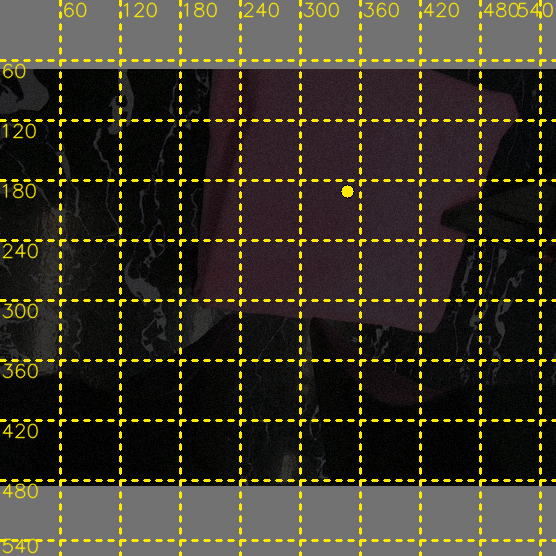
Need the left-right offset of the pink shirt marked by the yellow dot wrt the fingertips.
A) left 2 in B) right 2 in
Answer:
B
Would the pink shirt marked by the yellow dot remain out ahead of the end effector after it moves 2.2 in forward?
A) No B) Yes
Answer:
B
